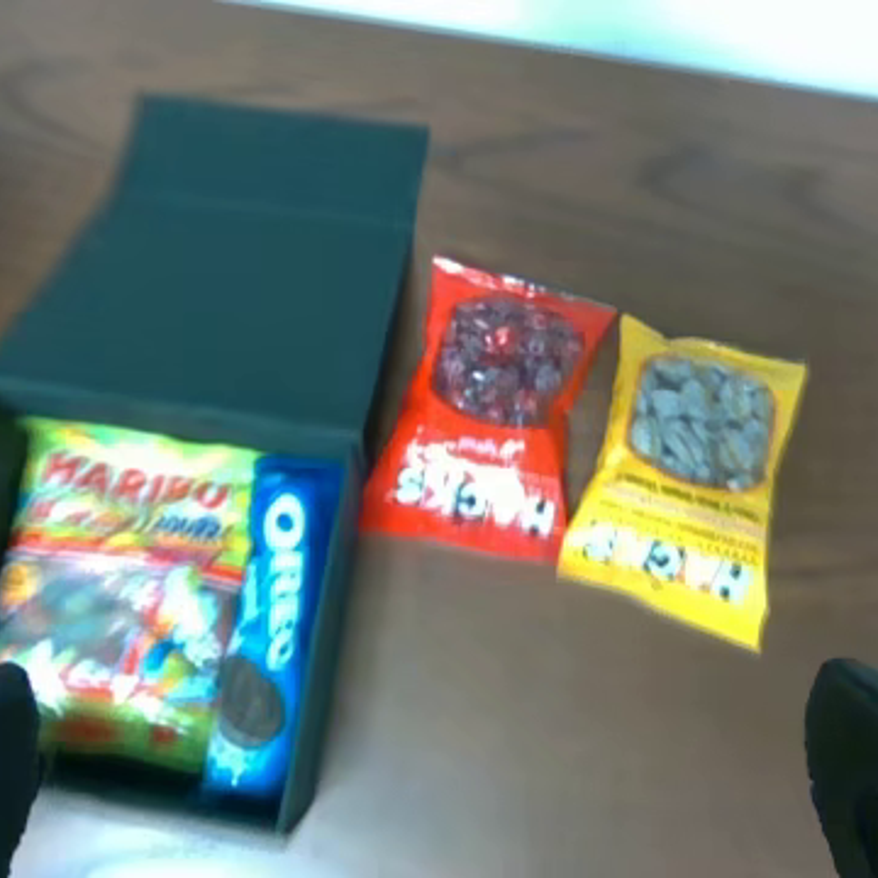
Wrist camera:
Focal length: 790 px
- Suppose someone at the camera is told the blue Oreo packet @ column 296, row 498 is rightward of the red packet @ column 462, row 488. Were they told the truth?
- no
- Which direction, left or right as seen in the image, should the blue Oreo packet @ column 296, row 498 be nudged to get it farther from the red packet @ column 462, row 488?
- left
